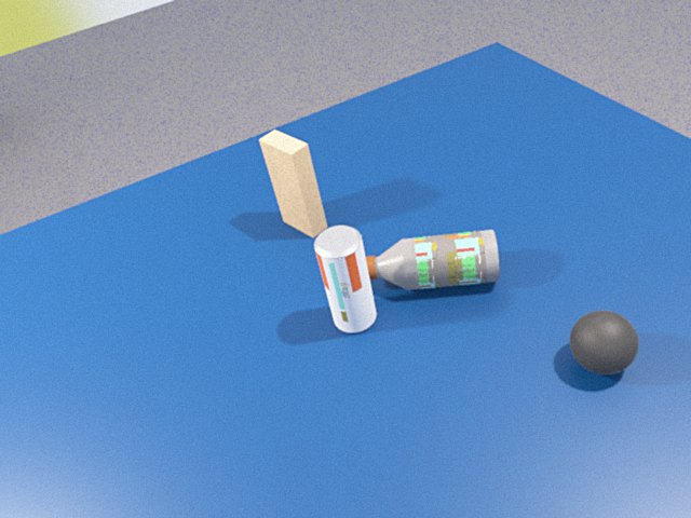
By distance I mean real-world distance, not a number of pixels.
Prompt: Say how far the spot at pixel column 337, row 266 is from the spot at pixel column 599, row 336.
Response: Approx. 27.7 centimetres.

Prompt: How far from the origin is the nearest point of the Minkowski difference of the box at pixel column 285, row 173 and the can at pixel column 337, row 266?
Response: Approx. 14.9 centimetres.

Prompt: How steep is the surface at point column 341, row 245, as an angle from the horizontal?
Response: Approx. 1 degree.

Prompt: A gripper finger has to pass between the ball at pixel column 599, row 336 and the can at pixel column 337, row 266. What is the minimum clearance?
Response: Approx. 22.4 centimetres.

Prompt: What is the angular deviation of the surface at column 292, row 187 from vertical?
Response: Approx. 0 degrees.

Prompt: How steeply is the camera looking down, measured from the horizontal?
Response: Approx. 42 degrees.

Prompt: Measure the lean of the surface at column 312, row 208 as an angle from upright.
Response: Approx. 1 degree.

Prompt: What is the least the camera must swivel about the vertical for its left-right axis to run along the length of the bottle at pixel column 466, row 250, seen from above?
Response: Approx. 2 degrees.

